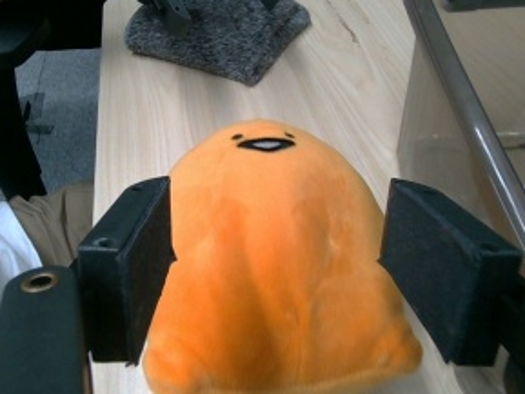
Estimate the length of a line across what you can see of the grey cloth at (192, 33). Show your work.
Physical span ≈ 17.7 cm
Endpoints: (126, 33), (298, 33)
Span in pixels = 298 - 126 = 172 px
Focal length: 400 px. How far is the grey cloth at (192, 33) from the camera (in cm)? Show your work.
Distance from the camera = focal length * physical span / span in pixels = 400 * 17.7 / 172 = 41.2 cm
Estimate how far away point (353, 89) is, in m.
0.355
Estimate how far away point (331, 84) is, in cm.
36.3
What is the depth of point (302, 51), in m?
0.398
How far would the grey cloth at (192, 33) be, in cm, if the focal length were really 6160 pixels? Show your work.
Distance from the camera = focal length * physical span / span in pixels = 6160 * 17.7 / 172 = 633.9 cm
